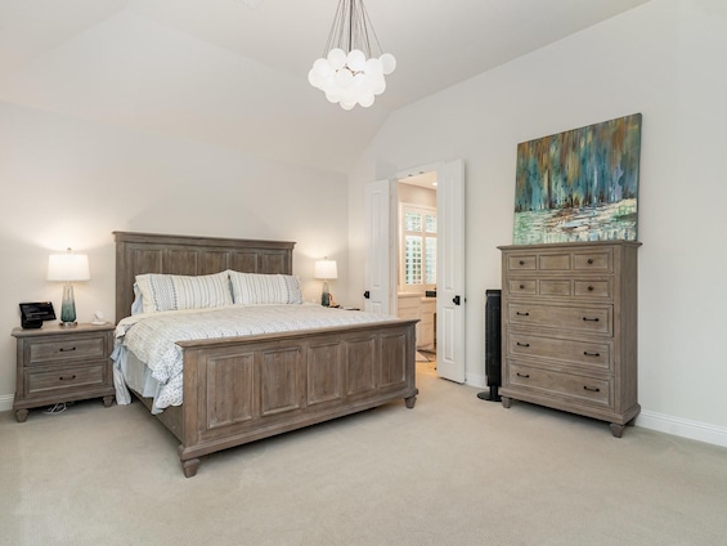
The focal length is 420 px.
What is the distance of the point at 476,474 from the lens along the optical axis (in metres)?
2.51

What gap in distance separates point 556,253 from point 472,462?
1.77 m

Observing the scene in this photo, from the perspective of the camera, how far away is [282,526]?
6.57ft

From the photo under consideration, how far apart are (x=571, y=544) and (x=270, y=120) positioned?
467cm

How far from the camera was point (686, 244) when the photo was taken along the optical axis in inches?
123

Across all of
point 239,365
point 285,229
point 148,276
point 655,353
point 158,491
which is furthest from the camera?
point 285,229

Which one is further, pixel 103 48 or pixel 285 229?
pixel 285 229

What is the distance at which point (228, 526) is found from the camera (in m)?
2.00

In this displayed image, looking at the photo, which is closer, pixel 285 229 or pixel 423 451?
pixel 423 451

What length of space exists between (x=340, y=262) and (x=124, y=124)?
3104 mm

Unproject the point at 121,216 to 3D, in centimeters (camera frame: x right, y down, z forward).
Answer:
(-247, -57, 427)

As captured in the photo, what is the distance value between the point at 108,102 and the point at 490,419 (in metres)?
4.50

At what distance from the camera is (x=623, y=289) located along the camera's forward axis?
3103 millimetres

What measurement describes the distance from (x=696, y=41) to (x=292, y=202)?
13.9 ft

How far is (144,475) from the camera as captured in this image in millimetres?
2478

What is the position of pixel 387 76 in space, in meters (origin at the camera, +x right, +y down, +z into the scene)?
(0.26, -2.10, 4.52)

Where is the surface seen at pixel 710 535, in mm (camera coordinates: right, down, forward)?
(1589, 1198, 1957)

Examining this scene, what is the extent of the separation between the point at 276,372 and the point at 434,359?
3.36 meters

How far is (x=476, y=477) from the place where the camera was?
2.48 metres

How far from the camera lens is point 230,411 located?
8.92ft

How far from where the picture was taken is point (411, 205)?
273 inches

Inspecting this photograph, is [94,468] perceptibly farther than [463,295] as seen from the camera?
No

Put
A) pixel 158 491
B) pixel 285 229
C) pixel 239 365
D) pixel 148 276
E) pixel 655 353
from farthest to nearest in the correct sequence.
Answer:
pixel 285 229 > pixel 148 276 > pixel 655 353 > pixel 239 365 > pixel 158 491
